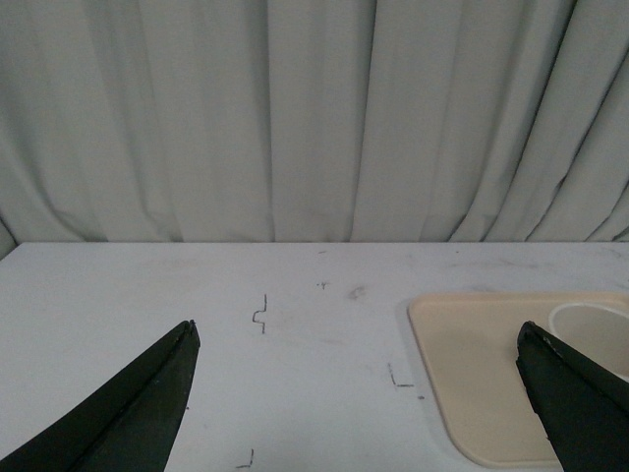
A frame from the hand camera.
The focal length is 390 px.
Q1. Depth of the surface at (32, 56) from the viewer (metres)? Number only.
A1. 0.450

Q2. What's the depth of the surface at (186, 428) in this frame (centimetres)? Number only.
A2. 35.0

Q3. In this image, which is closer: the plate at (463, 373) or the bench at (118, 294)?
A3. plate

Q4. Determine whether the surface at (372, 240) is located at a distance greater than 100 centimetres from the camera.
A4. No

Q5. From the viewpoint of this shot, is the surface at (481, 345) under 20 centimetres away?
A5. No

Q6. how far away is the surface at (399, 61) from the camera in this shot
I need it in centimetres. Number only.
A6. 45.6

